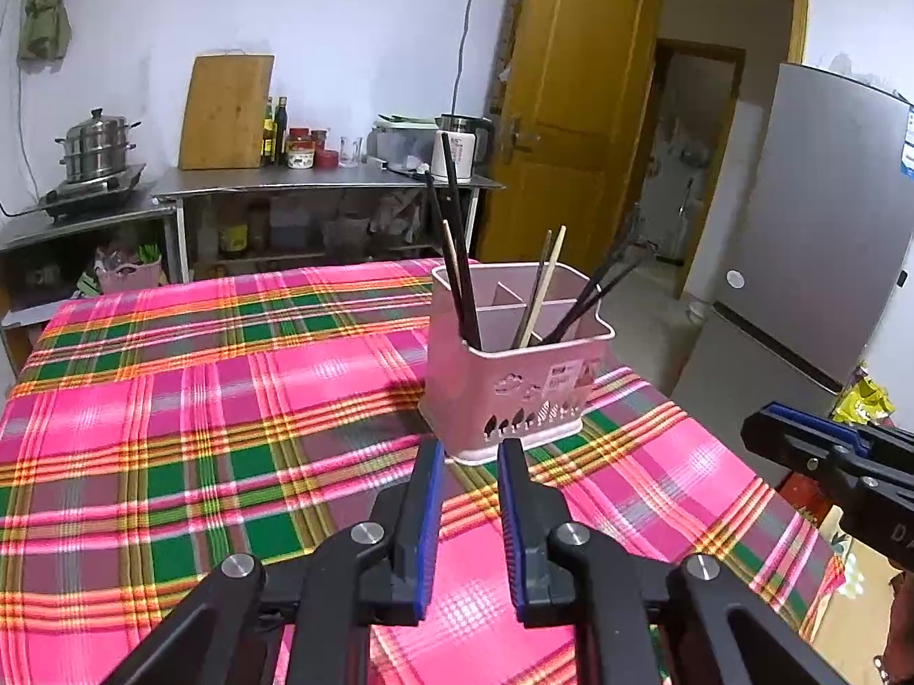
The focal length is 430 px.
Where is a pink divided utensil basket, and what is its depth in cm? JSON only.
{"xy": [488, 395], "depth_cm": 32.6}
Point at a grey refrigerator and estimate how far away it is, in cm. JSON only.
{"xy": [820, 167], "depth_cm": 75.7}
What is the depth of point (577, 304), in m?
0.326
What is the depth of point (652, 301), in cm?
286.0
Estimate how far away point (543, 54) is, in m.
1.386
